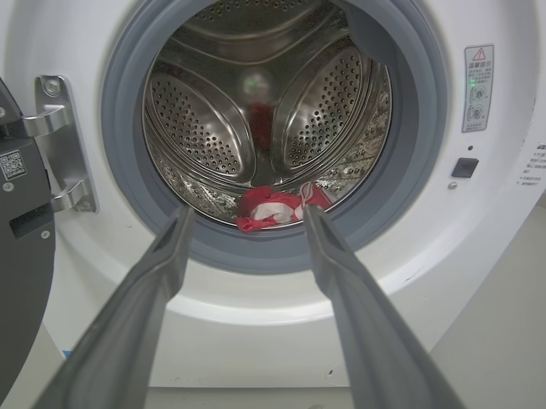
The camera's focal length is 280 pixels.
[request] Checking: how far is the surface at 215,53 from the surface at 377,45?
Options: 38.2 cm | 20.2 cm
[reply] 38.2 cm
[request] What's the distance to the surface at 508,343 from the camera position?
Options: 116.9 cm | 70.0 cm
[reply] 70.0 cm
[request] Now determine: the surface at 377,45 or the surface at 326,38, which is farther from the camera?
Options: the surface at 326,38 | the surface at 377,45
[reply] the surface at 326,38
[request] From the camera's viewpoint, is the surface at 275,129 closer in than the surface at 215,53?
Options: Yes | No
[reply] No
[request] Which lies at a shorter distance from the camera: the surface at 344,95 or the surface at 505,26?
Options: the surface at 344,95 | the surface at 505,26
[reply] the surface at 505,26
